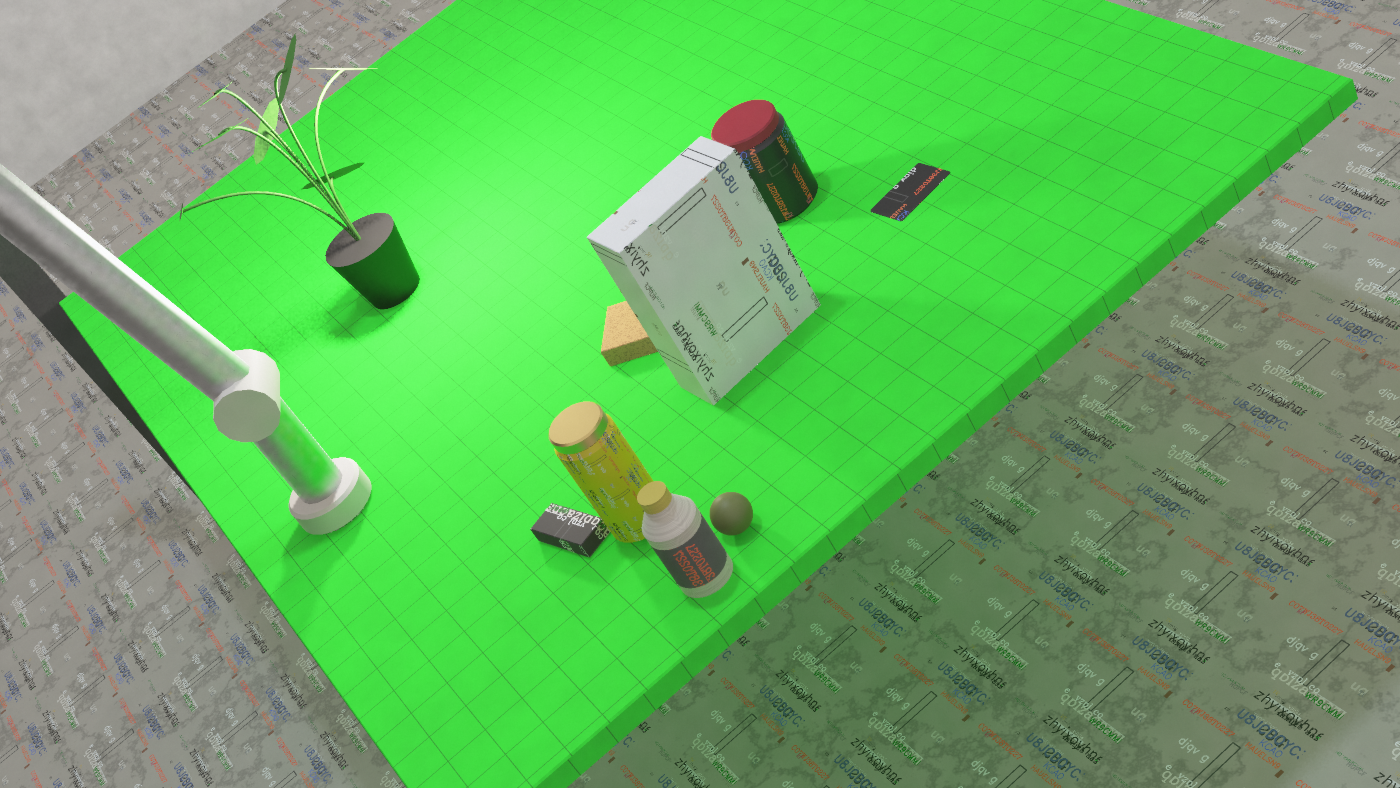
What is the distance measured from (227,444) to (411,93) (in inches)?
28.40

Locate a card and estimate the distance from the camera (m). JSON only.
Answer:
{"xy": [910, 191], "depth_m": 2.166}

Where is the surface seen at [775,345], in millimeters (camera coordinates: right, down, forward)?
(81, -52, 2073)

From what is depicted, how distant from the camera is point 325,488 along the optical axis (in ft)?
7.143

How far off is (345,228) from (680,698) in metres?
0.789

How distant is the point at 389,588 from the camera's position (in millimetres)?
2074

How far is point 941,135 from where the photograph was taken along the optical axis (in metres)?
2.218

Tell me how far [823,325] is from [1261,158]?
1.576 ft

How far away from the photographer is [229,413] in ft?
6.815

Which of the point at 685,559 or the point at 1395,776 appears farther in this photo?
the point at 1395,776

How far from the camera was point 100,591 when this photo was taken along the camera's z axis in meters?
3.483

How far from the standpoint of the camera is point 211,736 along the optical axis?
3.050 meters

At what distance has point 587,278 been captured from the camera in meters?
2.333

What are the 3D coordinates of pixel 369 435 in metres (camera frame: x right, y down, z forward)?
(-0.395, 0.050, 2.300)

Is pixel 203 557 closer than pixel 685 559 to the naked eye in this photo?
No

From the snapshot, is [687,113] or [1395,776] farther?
[687,113]

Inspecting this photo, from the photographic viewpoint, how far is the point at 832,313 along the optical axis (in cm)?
207.3

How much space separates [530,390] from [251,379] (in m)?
0.321
